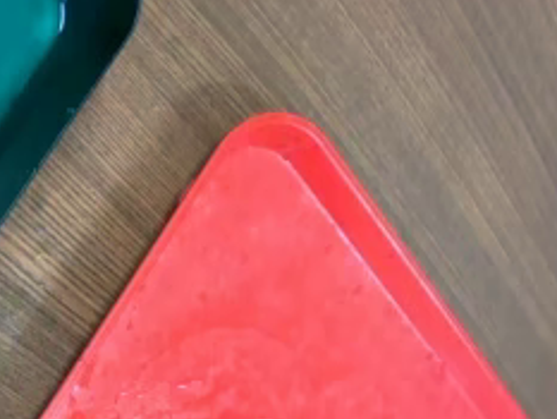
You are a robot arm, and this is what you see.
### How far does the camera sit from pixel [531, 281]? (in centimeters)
54.9 cm.

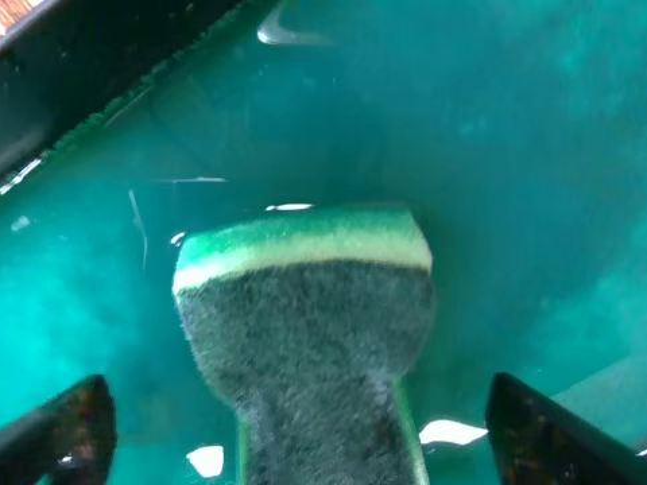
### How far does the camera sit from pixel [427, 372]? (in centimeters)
12.6 cm.

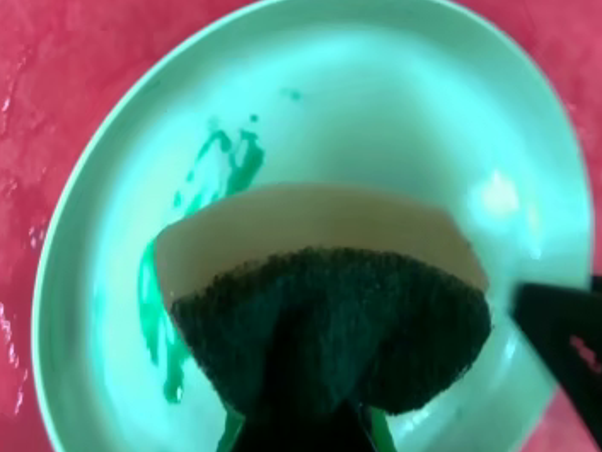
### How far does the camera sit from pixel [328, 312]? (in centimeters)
8.6 cm.

